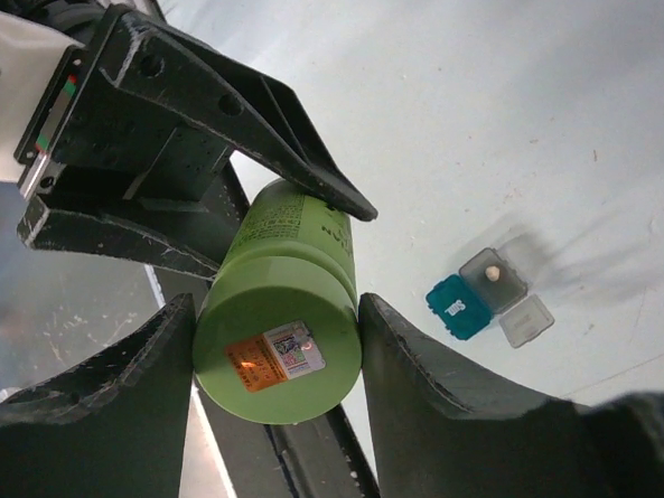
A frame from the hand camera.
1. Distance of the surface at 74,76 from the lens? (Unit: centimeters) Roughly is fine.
approx. 15cm
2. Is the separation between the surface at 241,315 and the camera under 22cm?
yes
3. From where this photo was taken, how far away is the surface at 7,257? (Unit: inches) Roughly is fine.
approx. 24in
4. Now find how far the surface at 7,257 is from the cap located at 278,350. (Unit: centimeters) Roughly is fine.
approx. 65cm
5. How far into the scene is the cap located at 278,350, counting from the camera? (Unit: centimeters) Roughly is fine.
approx. 13cm
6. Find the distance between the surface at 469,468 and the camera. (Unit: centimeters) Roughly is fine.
approx. 7cm
